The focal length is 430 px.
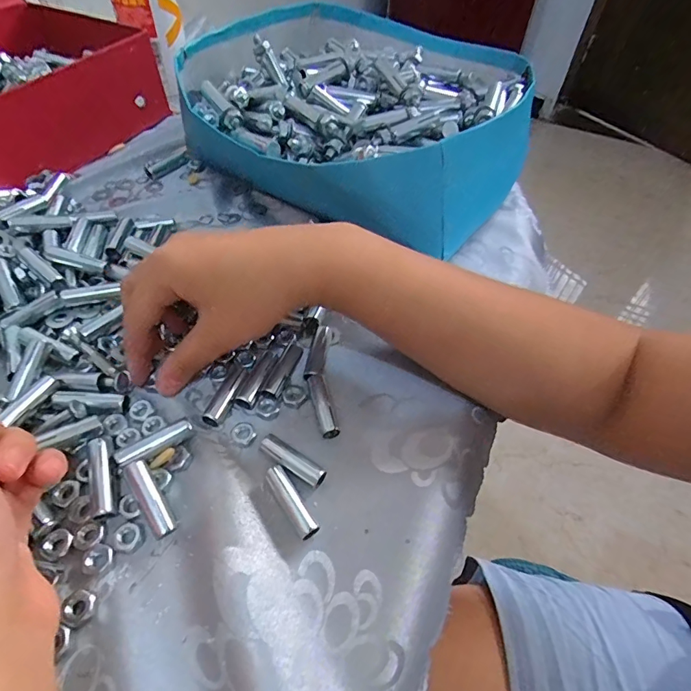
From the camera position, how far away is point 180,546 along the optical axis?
21.4 cm

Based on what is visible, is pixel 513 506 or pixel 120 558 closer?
pixel 120 558

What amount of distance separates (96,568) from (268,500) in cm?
8.4

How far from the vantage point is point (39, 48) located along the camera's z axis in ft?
1.466

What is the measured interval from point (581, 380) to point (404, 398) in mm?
101

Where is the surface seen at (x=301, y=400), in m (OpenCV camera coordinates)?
(-0.027, 0.034, 0.266)

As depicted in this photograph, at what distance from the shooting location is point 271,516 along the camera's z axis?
0.224 metres

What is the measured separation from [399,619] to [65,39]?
23.94 inches

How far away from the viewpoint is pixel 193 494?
0.226 meters

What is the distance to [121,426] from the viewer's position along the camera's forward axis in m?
0.248

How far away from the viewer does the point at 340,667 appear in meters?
0.186

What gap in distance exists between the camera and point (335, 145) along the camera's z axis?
302 mm

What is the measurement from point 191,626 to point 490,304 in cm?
21.7

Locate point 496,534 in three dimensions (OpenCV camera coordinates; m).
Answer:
(0.341, 0.425, 0.978)

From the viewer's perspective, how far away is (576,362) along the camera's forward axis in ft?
0.802

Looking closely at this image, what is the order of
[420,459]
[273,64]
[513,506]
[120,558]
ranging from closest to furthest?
1. [120,558]
2. [420,459]
3. [273,64]
4. [513,506]

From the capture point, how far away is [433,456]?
9.77 inches

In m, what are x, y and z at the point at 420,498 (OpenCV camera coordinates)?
(0.040, 0.082, 0.234)

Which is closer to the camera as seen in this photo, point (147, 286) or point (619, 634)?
point (147, 286)

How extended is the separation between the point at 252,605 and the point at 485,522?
91.7 cm

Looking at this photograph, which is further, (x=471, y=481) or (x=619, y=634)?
(x=619, y=634)

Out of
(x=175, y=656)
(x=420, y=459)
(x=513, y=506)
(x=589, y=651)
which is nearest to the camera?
(x=175, y=656)

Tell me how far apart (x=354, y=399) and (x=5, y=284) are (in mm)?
245
